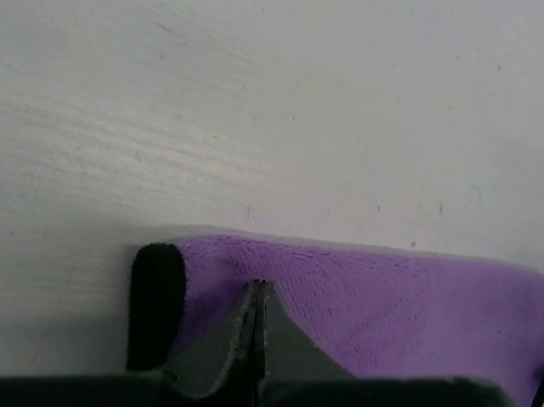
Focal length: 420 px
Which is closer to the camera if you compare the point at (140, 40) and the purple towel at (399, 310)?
Of the point at (140, 40) and the purple towel at (399, 310), the shallower in depth is the point at (140, 40).
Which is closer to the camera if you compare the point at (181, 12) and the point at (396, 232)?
Of the point at (181, 12) and the point at (396, 232), the shallower in depth is the point at (181, 12).
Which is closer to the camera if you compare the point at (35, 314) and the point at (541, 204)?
Of the point at (35, 314) and the point at (541, 204), the shallower in depth is the point at (35, 314).
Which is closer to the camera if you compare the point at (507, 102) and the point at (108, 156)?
Of the point at (507, 102) and the point at (108, 156), the shallower in depth is the point at (108, 156).
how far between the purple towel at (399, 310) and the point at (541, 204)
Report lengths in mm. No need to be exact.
distance from the purple towel at (399, 310) to the point at (541, 204) is roughly 173 millimetres
